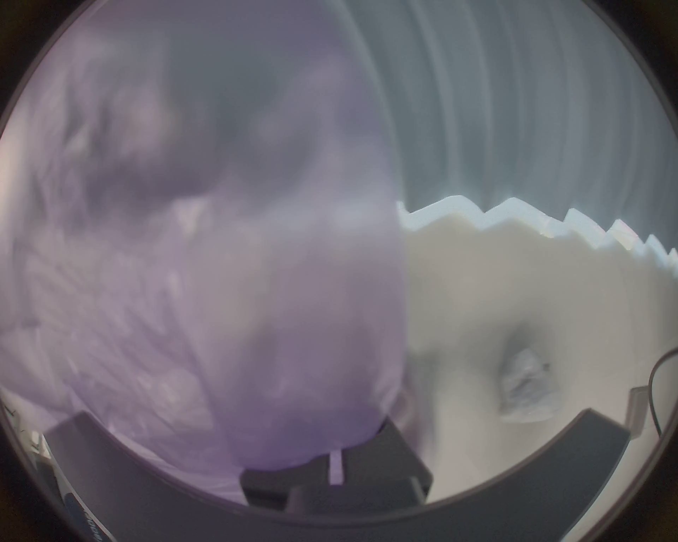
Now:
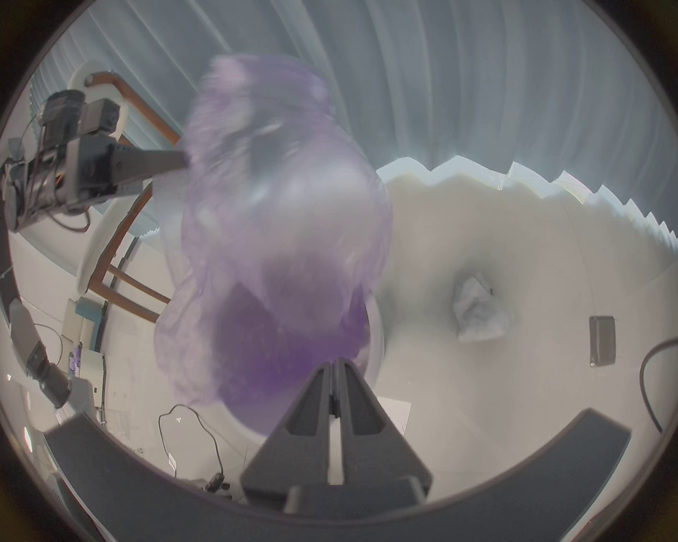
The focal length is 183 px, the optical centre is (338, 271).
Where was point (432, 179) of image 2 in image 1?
[484, 222]
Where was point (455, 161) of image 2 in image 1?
[509, 203]
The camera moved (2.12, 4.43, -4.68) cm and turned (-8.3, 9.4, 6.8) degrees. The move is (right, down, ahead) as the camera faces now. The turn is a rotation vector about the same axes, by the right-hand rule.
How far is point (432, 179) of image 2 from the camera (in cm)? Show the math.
Same point in image 1: (484, 222)
Lens distortion: too large to triangulate
Depth by eye ~ 50.5 cm
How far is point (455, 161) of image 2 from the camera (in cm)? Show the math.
Same point in image 1: (509, 203)
Lens distortion: too large to triangulate
Depth by eye ~ 48.0 cm
